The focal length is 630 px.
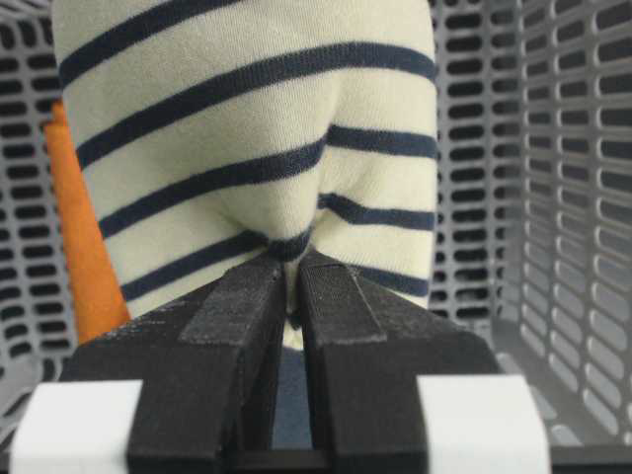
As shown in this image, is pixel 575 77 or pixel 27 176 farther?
pixel 27 176

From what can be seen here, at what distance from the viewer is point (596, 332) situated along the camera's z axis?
34.6 cm

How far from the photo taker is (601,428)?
347 millimetres

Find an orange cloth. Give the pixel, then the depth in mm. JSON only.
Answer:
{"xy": [89, 257], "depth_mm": 338}

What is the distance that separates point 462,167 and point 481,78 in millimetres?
61

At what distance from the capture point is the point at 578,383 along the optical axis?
1.199 feet

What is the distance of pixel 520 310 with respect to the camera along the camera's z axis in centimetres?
43.6

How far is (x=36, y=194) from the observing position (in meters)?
0.454

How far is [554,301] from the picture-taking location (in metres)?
0.389

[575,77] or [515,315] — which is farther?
[515,315]

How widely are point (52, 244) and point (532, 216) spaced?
331mm

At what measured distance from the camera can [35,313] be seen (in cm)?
46.4

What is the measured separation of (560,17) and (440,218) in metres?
0.159

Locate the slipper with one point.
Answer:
[257, 148]

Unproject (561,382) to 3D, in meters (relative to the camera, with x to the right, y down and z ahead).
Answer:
(0.159, 0.093, 0.388)

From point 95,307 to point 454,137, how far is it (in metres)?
0.264

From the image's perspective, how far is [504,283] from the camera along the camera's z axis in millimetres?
451

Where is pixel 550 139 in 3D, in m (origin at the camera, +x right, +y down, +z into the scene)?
(0.157, -0.059, 0.400)
